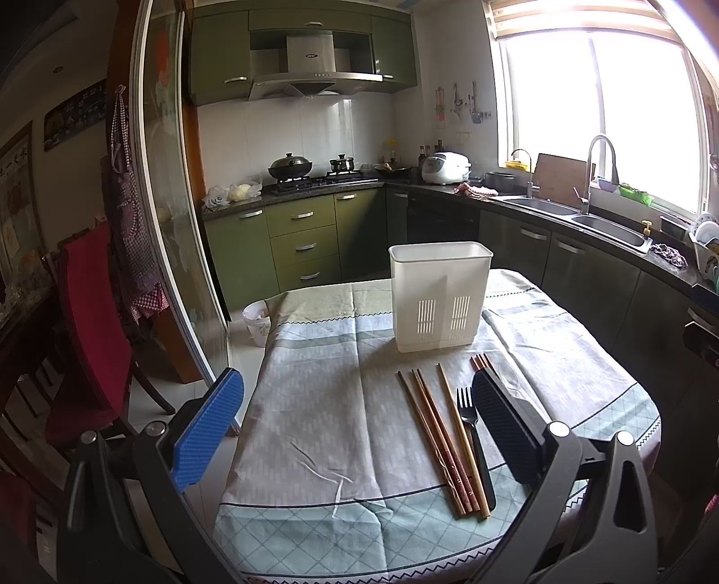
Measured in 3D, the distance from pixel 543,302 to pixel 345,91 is 224.6 cm.
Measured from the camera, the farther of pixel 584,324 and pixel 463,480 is pixel 584,324.
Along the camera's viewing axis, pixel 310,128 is 198.9 cm out.
